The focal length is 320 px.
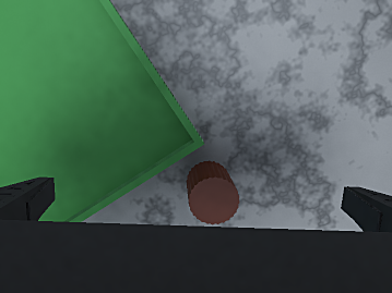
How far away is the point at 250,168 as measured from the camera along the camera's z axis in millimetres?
186

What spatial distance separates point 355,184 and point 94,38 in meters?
0.168

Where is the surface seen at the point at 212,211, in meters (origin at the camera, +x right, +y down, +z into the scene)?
(0.008, 0.033, 0.161)

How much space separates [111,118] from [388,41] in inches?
5.99

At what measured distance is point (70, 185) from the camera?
178mm

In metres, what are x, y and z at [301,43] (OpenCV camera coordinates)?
(0.055, -0.055, 0.170)

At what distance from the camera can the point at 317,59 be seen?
17.3cm

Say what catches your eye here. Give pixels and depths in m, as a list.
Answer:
- cap (212, 193): 0.158 m
- tray (21, 76): 0.160 m

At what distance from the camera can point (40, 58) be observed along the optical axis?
159 millimetres

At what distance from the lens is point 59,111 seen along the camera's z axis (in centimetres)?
16.7

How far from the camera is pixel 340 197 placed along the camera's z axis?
19.4 cm

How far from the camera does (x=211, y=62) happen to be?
0.169 m

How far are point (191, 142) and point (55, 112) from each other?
0.077 meters

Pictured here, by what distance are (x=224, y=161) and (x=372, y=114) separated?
85 mm

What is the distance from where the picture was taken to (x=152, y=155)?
0.176 metres
